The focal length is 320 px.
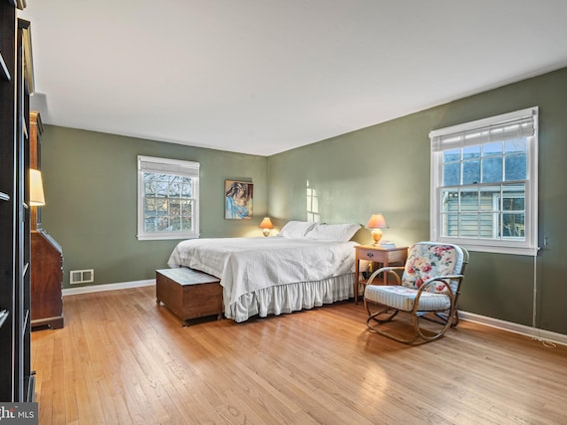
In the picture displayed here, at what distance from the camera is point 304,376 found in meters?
2.28

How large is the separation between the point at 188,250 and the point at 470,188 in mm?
3603

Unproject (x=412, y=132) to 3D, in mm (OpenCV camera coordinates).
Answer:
(1674, -1037, 4120)

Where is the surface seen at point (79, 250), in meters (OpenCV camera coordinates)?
(-3.05, 0.57, 4.82)

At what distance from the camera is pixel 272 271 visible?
365 cm

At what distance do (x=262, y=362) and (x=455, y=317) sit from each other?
2213mm

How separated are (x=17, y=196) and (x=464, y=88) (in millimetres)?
3788

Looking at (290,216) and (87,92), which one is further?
(290,216)

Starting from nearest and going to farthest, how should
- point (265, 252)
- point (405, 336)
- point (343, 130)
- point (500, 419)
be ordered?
point (500, 419)
point (405, 336)
point (265, 252)
point (343, 130)

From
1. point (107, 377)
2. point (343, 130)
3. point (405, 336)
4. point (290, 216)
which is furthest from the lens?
point (290, 216)

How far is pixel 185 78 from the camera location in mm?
3104

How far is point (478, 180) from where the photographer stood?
3.53 metres

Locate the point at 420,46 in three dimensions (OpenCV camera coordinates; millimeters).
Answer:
(1075, -1309, 2490)

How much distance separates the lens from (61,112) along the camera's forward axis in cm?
412

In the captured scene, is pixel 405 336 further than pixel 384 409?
Yes

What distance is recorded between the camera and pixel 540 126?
9.85 feet

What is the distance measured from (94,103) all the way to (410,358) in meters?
4.24

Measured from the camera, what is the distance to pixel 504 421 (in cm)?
177

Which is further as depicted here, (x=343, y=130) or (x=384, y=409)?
(x=343, y=130)

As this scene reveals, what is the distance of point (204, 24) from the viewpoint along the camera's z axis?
2249 millimetres

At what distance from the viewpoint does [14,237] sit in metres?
1.18

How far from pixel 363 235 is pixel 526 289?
6.85ft

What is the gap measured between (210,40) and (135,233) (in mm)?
3791
